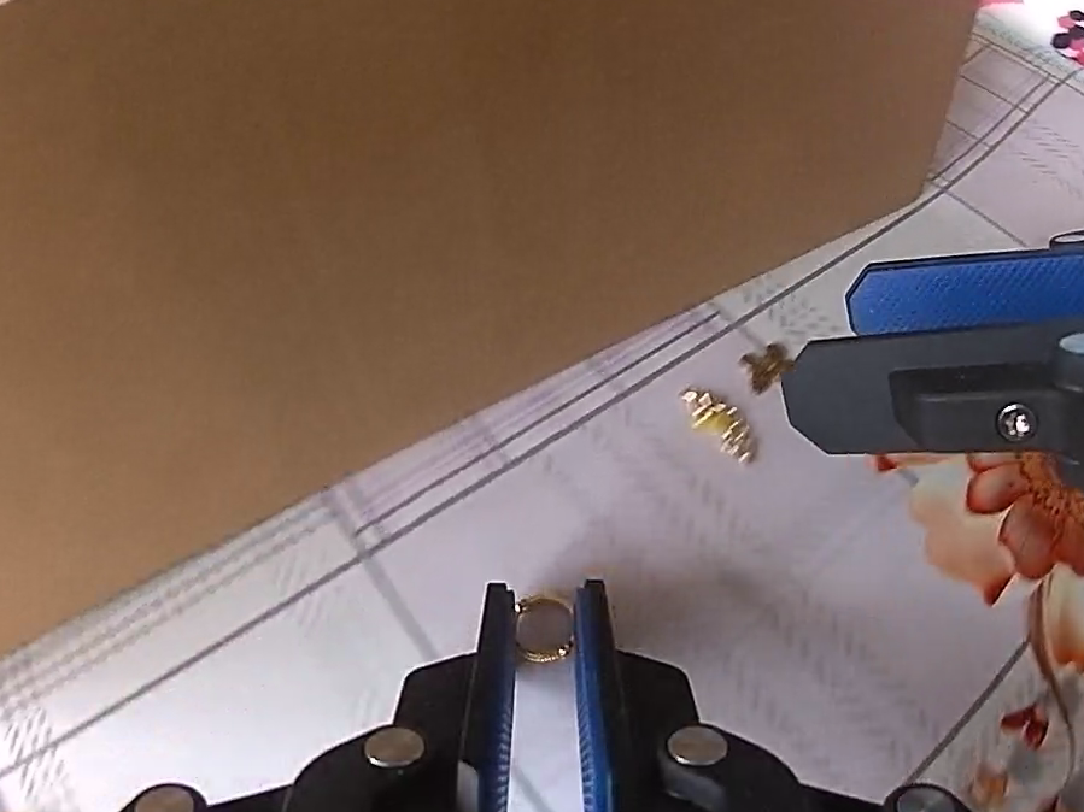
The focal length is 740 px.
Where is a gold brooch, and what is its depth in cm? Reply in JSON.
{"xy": [719, 421], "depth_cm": 15.5}
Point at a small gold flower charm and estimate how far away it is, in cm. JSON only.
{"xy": [765, 365], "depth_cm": 16.3}
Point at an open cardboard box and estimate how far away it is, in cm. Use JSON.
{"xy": [298, 176], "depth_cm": 9.2}
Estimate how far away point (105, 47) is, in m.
0.06
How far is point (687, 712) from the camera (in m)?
0.09
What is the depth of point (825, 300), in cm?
17.5
